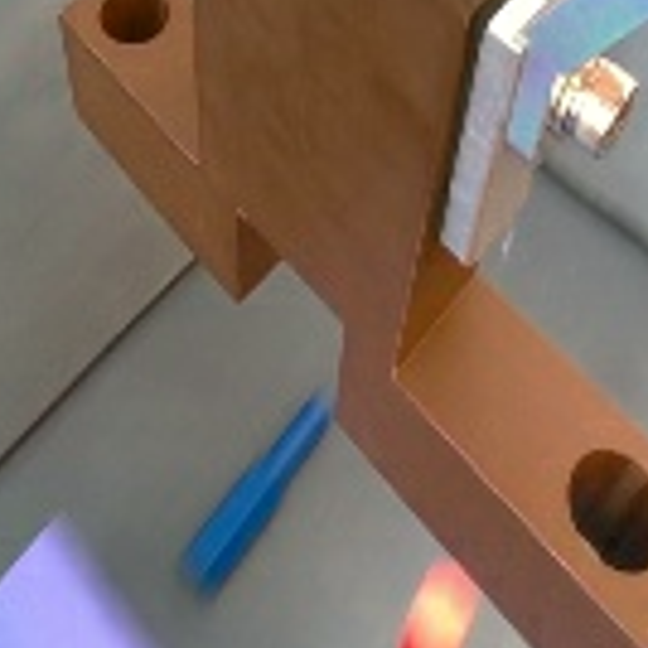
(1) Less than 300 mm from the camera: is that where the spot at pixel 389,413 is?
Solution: Yes
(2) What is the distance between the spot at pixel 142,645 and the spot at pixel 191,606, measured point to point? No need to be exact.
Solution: 27 mm
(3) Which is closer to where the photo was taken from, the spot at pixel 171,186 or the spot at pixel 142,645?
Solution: The spot at pixel 171,186
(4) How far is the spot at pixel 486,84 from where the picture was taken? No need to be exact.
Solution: 114 mm
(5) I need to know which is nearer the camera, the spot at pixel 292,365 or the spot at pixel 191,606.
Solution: The spot at pixel 191,606
